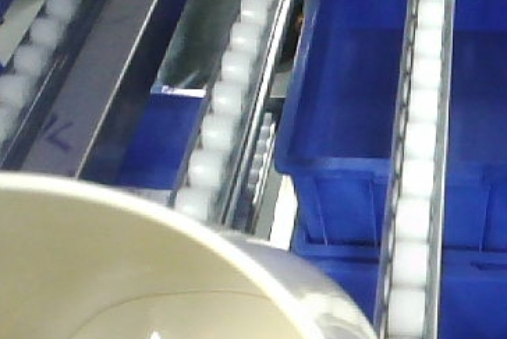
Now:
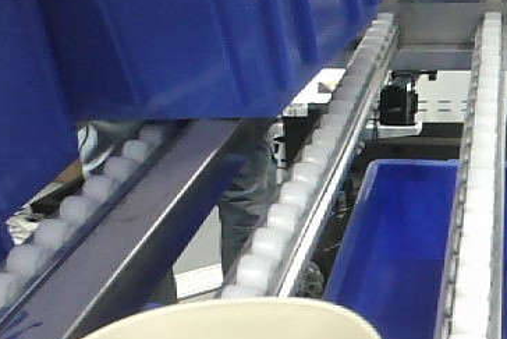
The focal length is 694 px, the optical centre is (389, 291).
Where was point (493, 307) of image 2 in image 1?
[443, 96]
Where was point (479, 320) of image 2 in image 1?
[431, 109]
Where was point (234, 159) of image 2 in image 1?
out of view
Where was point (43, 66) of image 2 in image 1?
out of view
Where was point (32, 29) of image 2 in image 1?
out of view
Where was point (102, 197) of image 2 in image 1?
out of view
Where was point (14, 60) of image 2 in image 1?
out of view
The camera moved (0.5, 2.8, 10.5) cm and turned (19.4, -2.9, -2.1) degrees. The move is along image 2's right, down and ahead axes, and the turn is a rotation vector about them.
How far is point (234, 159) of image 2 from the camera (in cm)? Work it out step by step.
Same point in image 1: out of view, so can't triangulate
Depth ≈ 62.0 cm
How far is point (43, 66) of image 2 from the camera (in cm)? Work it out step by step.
Same point in image 1: out of view, so can't triangulate
Depth ≈ 56.5 cm
